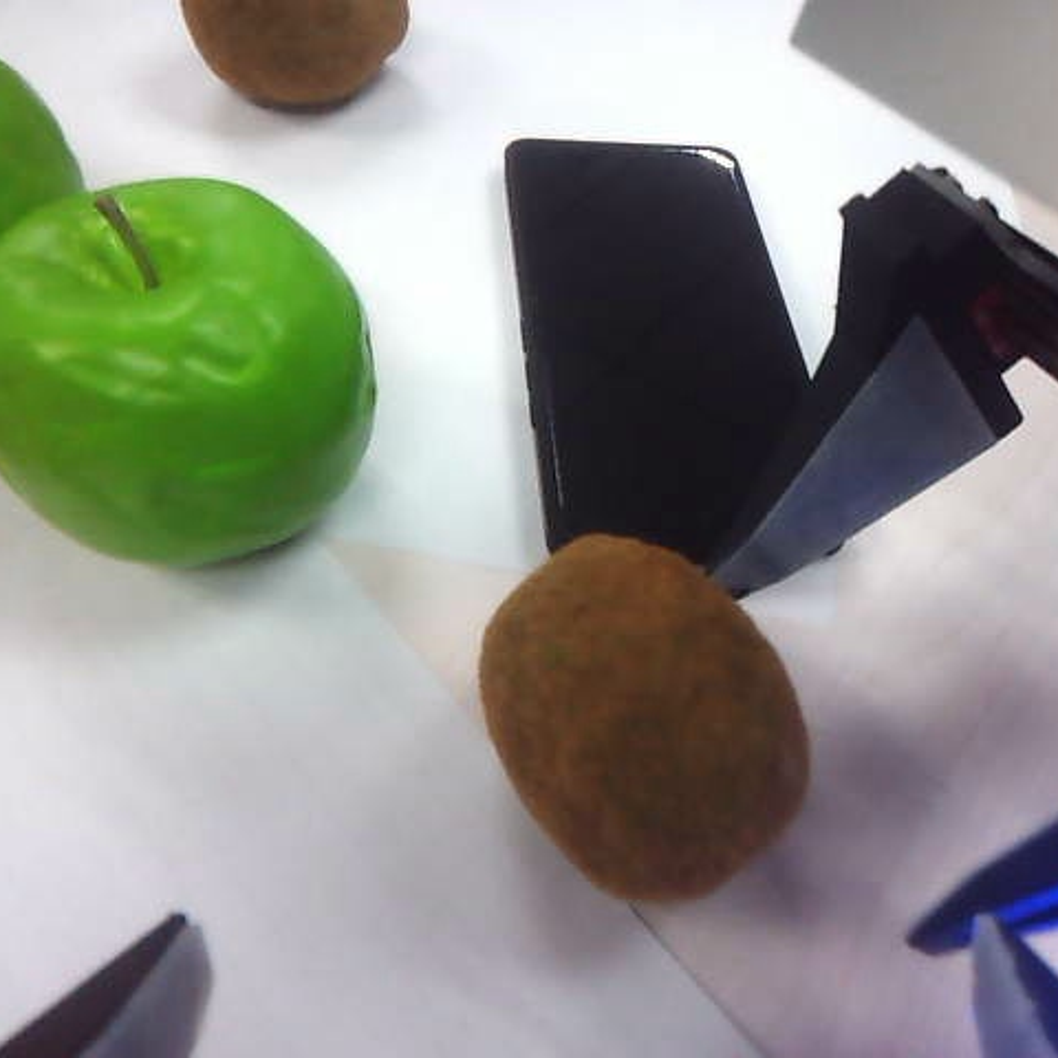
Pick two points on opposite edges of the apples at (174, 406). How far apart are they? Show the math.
True size ≈ 7.9 cm
Edges: (129, 183), (206, 565)
Apparent size = √((206 − 129)² + (565 − 183)²) = 390 px
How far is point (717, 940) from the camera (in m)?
0.200
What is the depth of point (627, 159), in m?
0.335
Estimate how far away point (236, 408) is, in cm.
18.7
